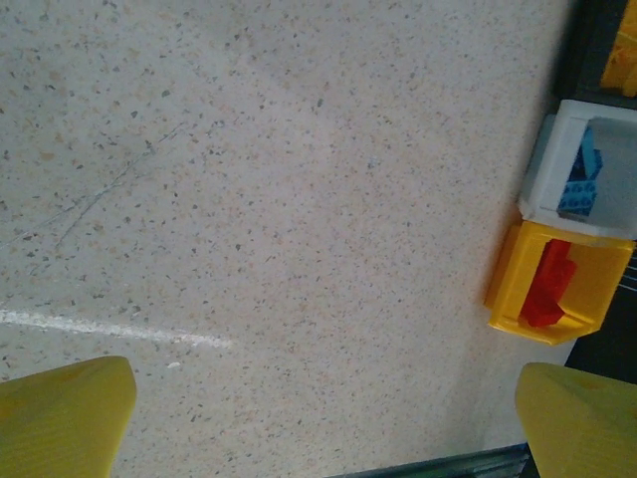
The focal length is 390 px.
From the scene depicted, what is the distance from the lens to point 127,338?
22.1 centimetres

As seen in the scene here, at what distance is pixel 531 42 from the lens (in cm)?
35.6

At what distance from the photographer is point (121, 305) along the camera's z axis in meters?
0.213

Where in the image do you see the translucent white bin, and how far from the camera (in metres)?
(542, 169), 0.380 metres

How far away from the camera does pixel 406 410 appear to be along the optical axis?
42.6 centimetres

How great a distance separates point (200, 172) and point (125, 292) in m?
0.078

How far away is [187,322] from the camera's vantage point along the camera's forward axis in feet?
0.785

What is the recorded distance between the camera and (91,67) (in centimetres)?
17.3

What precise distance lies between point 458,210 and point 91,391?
0.346 meters

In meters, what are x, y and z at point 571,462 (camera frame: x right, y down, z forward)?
(0.049, 0.043, 0.074)

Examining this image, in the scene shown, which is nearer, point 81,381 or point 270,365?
point 81,381

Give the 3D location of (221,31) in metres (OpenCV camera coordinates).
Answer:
(-0.050, -0.108, 0.200)

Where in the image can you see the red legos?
(549,284)

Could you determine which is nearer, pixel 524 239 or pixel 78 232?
pixel 78 232

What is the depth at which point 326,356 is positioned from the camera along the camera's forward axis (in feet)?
1.061

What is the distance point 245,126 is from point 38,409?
0.602 feet

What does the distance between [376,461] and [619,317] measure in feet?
1.849

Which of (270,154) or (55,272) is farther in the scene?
(270,154)

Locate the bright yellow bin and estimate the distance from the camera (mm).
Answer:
(508,284), 405 mm

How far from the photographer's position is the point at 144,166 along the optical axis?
199mm
